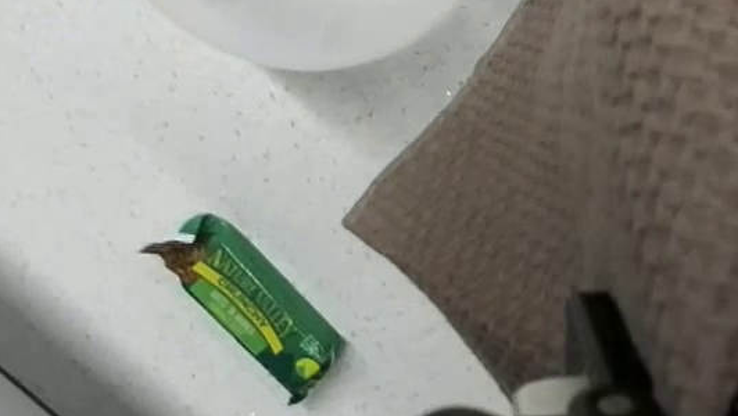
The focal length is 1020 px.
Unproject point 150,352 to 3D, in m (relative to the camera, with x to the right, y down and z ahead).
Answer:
(-0.130, 0.088, 0.616)

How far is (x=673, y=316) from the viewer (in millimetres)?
131

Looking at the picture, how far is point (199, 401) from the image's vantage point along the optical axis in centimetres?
61.3

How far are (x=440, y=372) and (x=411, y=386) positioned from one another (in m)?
0.020

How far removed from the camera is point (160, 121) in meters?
0.563

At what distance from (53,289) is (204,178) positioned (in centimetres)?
13.7

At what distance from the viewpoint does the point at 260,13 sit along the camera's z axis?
484 mm

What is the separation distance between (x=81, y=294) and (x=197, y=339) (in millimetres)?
80

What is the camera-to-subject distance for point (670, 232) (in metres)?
0.135

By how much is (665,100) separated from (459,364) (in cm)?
40.8

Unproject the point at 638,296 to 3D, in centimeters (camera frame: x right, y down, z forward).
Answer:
(3.7, 1.2, 13.9)

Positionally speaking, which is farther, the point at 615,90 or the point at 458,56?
the point at 458,56

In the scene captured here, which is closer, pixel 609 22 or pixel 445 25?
pixel 609 22

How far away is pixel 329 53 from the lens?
0.472m

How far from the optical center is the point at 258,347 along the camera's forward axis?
54.9 cm

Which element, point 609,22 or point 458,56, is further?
point 458,56

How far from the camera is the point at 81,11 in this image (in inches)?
22.07

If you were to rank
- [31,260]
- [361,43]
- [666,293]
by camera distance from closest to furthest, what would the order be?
[666,293]
[361,43]
[31,260]

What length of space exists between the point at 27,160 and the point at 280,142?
16.5cm

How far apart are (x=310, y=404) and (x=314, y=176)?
0.137 m

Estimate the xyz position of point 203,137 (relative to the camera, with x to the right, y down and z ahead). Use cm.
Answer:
(-8.8, -3.7, 55.6)

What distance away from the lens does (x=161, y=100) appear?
0.558 metres

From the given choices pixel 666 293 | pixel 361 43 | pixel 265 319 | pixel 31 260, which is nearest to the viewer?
pixel 666 293
